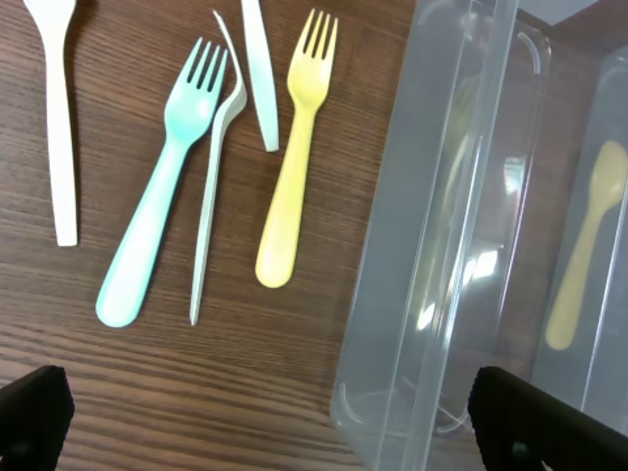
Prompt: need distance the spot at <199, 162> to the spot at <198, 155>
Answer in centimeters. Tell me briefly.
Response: roughly 0.4 centimetres

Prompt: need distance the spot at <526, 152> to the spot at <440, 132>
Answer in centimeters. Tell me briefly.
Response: roughly 7.2 centimetres

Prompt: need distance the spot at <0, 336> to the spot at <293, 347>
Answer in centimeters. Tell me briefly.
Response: roughly 15.6 centimetres

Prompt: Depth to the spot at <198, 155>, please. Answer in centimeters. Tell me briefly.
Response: 23.2 centimetres or so.

